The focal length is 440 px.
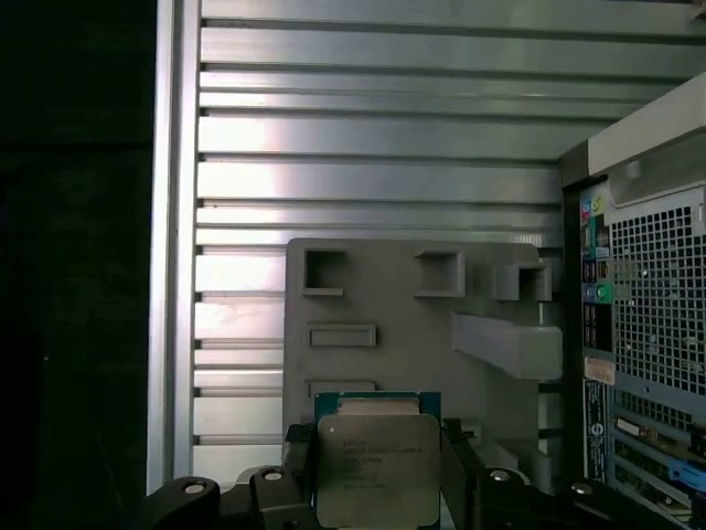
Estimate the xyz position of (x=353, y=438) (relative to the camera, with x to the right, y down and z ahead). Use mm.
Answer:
(1, 58, 149)

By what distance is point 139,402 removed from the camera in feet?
3.833

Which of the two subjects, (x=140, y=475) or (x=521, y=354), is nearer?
(x=521, y=354)

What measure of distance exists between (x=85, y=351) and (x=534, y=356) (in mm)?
1254

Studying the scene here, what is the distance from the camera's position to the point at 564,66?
39.6cm

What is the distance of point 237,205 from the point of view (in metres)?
0.377

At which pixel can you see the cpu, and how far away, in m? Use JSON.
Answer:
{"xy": [375, 469], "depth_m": 0.149}

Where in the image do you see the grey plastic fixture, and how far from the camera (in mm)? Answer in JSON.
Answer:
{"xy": [375, 299], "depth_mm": 370}

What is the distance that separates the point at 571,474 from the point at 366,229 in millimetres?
275

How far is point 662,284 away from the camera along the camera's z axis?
0.279m

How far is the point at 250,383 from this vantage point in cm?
36.9

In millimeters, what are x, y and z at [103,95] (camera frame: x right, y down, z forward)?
(-671, -471, 1174)

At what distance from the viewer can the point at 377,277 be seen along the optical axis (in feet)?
1.218

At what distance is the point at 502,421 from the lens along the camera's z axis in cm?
37.2

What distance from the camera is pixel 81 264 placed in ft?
3.858

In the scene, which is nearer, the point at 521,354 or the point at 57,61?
the point at 521,354

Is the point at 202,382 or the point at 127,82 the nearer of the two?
the point at 202,382

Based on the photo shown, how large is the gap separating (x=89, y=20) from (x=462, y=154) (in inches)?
50.17

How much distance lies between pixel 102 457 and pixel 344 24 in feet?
4.084
